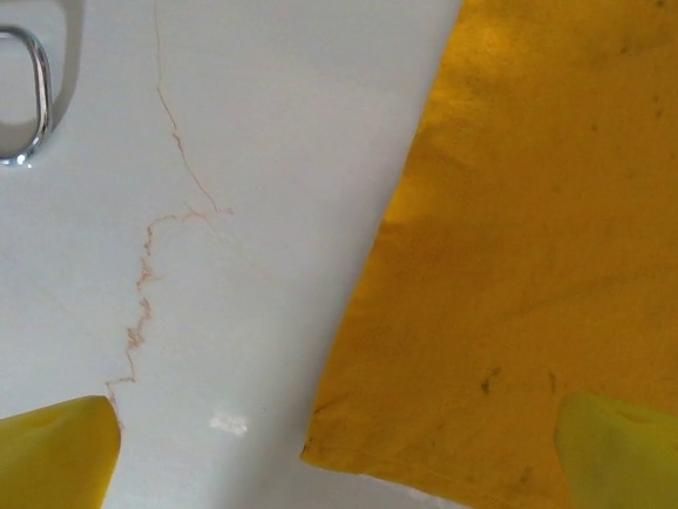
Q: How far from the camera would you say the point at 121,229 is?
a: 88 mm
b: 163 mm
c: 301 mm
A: b
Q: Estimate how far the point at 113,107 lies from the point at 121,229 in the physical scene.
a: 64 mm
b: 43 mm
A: b
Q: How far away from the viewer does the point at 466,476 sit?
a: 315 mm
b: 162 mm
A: b
